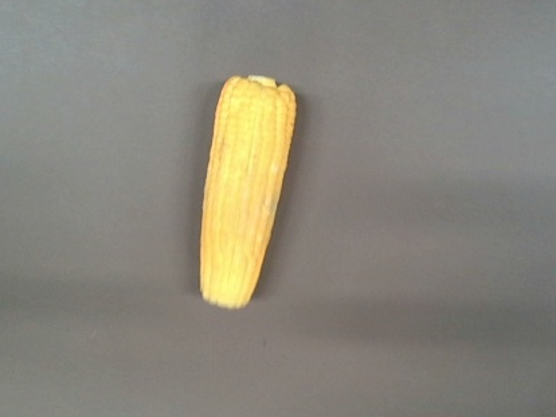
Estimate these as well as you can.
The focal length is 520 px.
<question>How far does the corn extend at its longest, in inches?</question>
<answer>Best guess, 6.0 inches.</answer>
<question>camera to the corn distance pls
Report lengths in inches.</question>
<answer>Approximately 12.4 inches.</answer>
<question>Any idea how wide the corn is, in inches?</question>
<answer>Probably around 1.9 inches.</answer>
